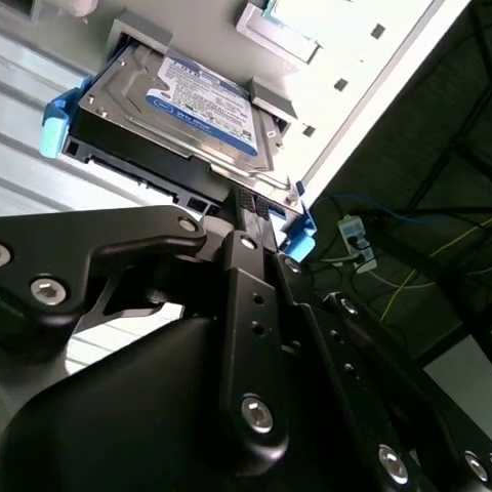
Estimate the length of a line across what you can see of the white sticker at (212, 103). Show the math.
True span ≈ 5.5 cm
Edges: (160, 77), (253, 125)
Apparent span = √((253 - 160)² + (125 - 77)²) = 105 px
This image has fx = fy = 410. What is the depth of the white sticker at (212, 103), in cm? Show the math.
Distance from the camera = focal length × true span / apparent span = 410 × 5.5 / 105 = 21.5 cm
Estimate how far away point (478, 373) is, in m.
1.44
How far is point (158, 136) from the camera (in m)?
0.16
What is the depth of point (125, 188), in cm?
34.1
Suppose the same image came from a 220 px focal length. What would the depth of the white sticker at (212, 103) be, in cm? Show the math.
Distance from the camera = focal length × true span / apparent span = 220 × 5.5 / 105 = 11.5 cm
